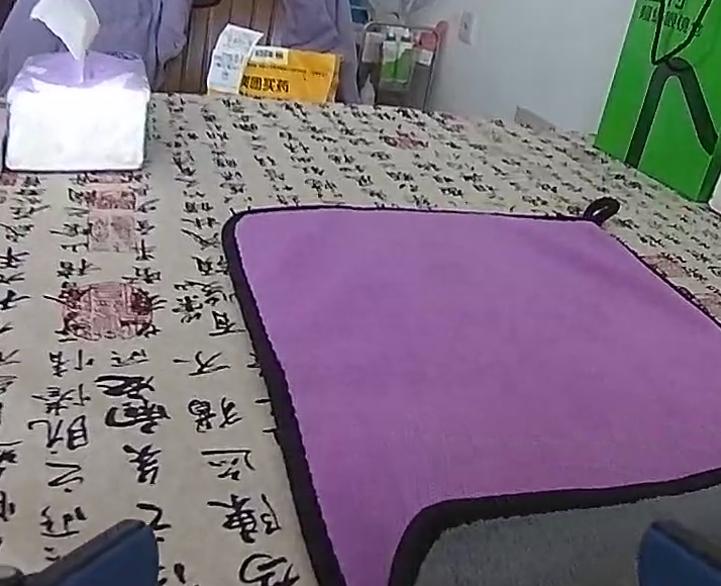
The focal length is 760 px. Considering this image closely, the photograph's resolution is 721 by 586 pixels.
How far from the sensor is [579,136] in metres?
0.88

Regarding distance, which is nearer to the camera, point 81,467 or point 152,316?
point 81,467

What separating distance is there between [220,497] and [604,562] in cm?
13.3

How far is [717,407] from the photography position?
1.169 ft

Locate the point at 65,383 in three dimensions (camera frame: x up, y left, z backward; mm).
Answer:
(-36, 124, -299)

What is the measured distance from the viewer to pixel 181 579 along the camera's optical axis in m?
0.22

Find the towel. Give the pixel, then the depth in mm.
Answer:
(505,366), 361 mm

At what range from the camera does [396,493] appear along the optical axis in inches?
10.58

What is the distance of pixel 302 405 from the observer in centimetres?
30.8

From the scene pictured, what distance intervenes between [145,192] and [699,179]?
0.55 metres

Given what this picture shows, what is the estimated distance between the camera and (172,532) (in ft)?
0.78

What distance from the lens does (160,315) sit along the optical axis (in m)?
0.36

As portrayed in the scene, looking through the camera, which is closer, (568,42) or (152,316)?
(152,316)

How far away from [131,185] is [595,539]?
1.293ft

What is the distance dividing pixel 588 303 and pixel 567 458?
16.1cm

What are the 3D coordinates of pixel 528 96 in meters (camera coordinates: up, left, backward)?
(0.492, -0.412, -1.802)

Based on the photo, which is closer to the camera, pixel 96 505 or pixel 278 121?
pixel 96 505

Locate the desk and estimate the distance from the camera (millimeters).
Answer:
[0, 376], 294 millimeters

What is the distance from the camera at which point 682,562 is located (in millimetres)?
109
